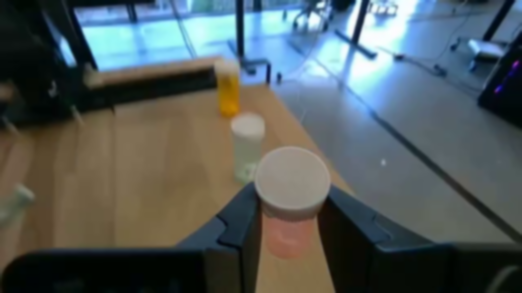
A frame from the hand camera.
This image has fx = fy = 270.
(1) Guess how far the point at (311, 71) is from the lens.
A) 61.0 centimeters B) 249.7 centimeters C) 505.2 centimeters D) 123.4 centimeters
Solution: B) 249.7 centimeters
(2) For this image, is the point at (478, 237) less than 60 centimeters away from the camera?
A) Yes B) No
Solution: B) No
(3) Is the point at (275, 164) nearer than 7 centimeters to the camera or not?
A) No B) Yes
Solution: A) No
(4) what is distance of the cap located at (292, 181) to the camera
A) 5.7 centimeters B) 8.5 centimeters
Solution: B) 8.5 centimeters
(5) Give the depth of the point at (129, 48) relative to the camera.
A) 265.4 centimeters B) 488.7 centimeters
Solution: A) 265.4 centimeters
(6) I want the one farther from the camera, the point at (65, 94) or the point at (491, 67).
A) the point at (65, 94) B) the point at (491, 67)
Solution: B) the point at (491, 67)
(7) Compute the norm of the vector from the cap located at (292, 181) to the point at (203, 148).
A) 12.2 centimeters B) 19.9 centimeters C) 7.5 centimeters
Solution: B) 19.9 centimeters
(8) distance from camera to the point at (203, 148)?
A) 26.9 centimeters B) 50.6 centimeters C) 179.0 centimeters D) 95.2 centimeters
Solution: A) 26.9 centimeters
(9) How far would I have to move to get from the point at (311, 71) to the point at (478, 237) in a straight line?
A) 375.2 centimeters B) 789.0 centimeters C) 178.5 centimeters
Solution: C) 178.5 centimeters
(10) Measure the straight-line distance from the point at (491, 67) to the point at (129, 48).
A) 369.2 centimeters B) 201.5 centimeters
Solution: A) 369.2 centimeters
